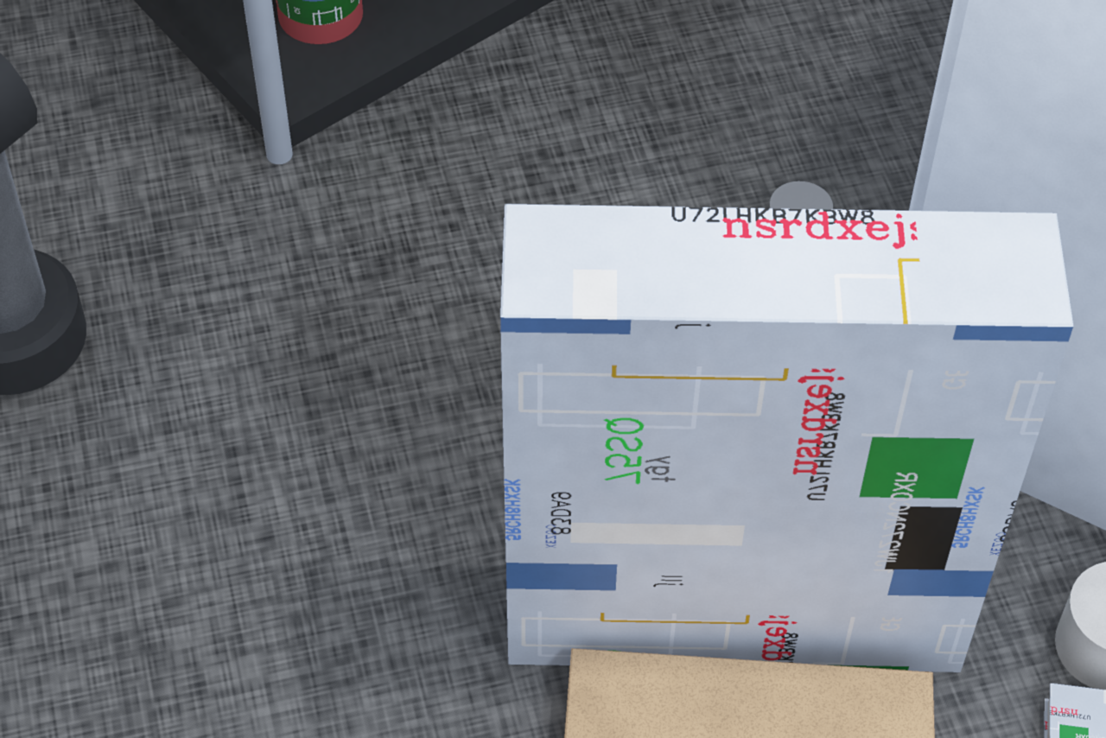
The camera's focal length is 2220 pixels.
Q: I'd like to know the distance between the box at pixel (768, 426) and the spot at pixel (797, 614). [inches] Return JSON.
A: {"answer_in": 6.0}
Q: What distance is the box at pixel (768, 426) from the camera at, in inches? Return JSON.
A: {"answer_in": 34.4}
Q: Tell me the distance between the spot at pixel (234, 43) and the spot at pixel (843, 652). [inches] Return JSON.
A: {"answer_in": 19.5}
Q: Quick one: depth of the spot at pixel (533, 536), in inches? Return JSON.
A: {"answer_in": 37.2}
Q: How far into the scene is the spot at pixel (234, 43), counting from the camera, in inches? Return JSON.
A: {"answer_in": 49.1}
